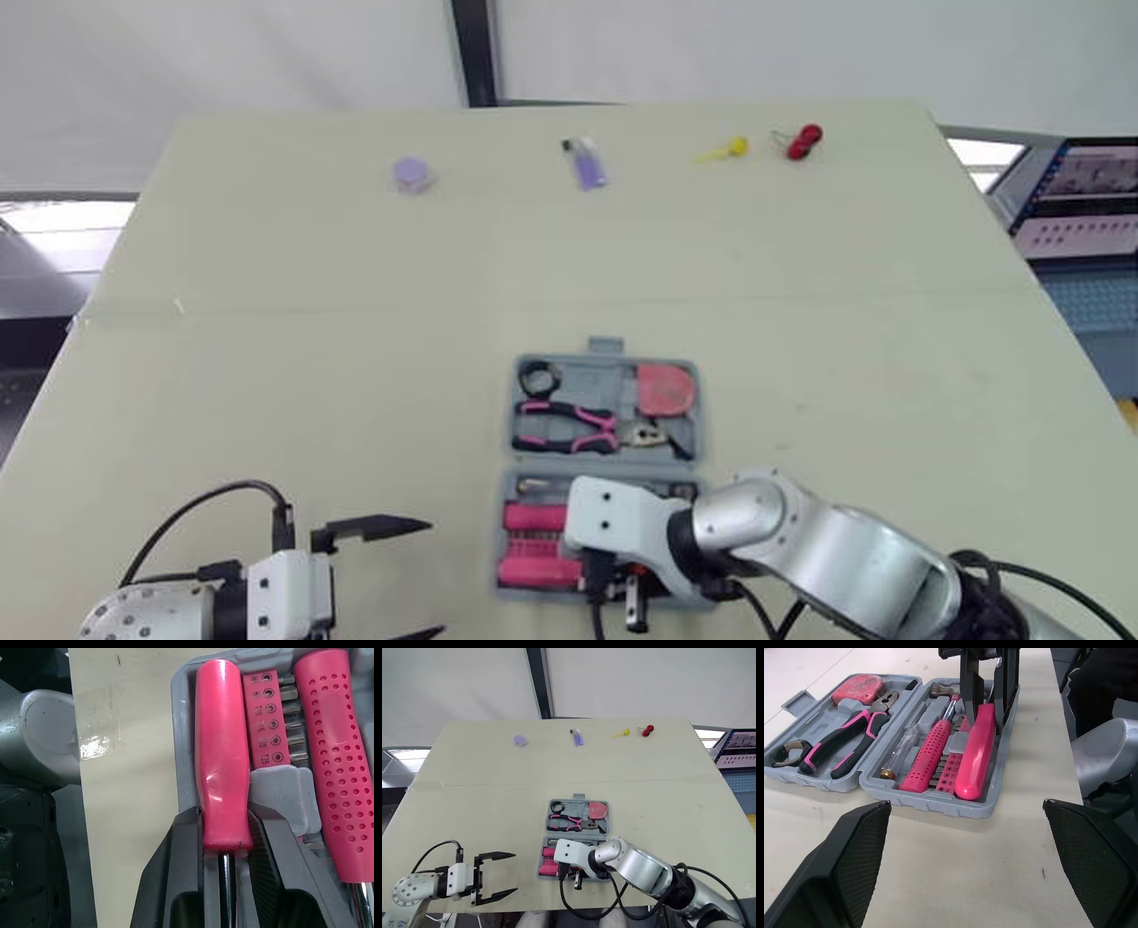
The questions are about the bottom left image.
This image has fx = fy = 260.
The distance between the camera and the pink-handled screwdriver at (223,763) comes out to 9.3 centimetres.
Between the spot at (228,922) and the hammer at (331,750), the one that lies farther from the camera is the hammer at (331,750).
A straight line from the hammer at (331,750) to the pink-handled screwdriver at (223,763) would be 5.0 centimetres long.
